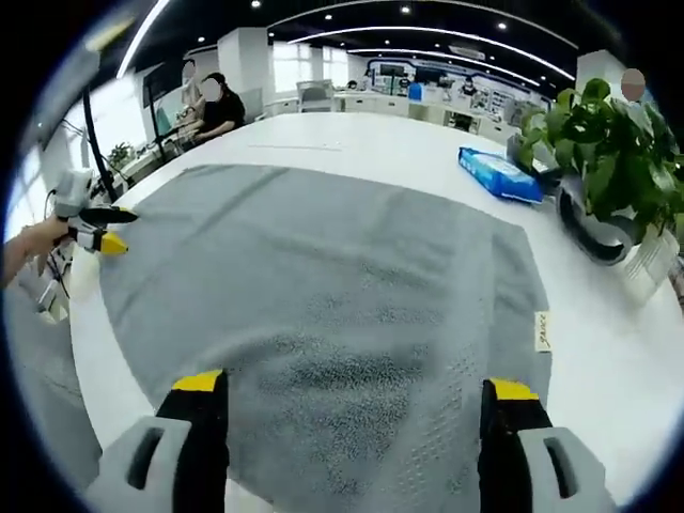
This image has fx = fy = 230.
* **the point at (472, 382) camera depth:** 4.5 in
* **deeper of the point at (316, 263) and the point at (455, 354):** the point at (316, 263)
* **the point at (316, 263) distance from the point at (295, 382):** 3.9 in
